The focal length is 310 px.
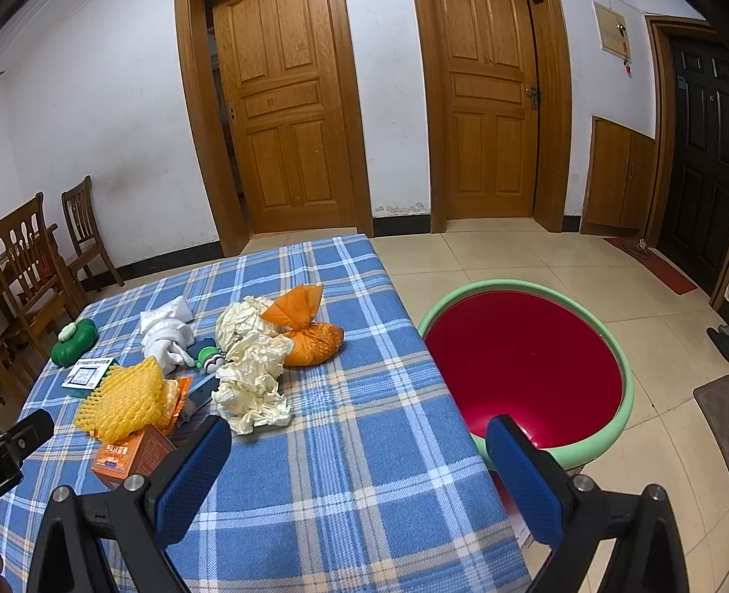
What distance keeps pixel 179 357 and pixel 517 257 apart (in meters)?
1.69

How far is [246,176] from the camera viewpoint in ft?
6.38

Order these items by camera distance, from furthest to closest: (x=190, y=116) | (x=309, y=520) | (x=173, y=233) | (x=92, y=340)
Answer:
1. (x=173, y=233)
2. (x=190, y=116)
3. (x=92, y=340)
4. (x=309, y=520)

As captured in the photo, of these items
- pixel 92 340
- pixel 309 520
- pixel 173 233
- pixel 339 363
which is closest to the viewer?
pixel 309 520

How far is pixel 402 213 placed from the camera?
1824 mm

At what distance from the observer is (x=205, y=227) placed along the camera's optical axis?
1808 millimetres

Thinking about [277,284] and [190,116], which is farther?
[190,116]

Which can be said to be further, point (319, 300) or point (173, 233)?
point (173, 233)

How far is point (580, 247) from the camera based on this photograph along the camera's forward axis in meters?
1.66

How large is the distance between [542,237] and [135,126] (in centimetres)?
272.0

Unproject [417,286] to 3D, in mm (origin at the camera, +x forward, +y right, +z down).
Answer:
(1386, 239, -45)

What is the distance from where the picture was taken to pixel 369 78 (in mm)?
1369

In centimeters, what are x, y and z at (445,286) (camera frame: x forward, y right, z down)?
(137.1, 36.7, -4.9)

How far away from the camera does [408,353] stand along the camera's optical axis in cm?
25.7

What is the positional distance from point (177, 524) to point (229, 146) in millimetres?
2331

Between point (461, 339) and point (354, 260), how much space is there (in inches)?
6.92

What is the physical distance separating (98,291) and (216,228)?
4.297 feet

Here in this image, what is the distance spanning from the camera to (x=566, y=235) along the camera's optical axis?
180.5 centimetres

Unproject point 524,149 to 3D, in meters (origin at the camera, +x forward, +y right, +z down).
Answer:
(1.802, 1.120, -1.066)

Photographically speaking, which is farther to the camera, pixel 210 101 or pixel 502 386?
pixel 210 101

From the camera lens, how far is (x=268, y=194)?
2.01 metres

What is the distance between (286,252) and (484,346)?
0.32 meters

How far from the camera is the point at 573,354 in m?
0.33
